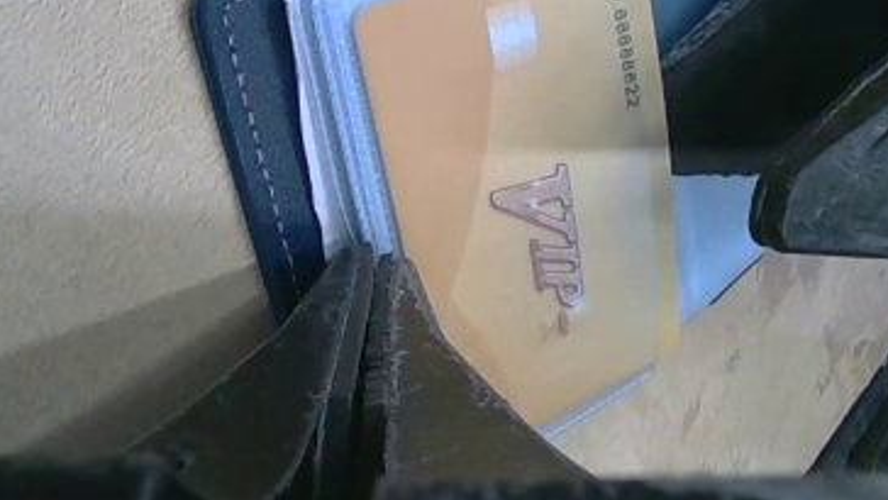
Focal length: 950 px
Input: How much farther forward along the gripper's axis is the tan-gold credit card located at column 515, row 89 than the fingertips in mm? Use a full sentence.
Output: The approach depth from the fingertips to the tan-gold credit card located at column 515, row 89 is about 26mm.
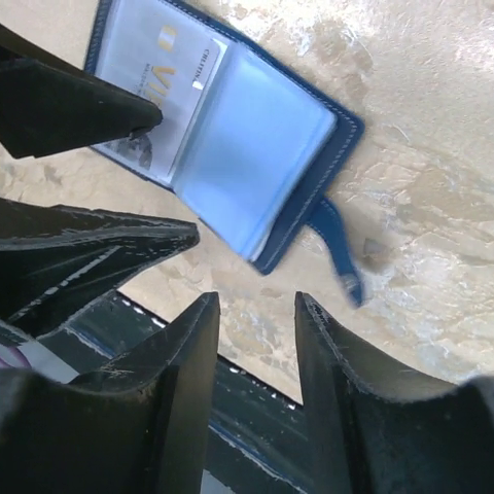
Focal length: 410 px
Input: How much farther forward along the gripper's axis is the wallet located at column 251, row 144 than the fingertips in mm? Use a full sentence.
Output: The approach depth from the fingertips to the wallet located at column 251, row 144 is about 99mm.
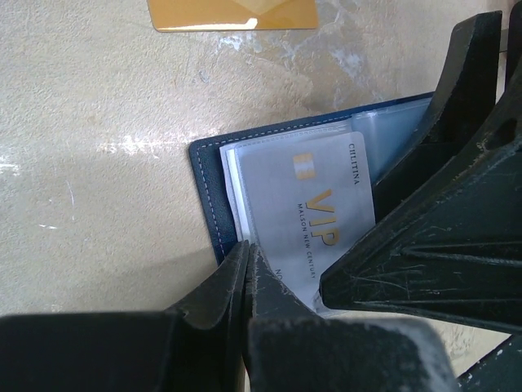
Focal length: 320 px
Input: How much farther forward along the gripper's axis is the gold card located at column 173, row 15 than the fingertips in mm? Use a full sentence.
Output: The approach depth from the fingertips to the gold card located at column 173, row 15 is about 66mm.
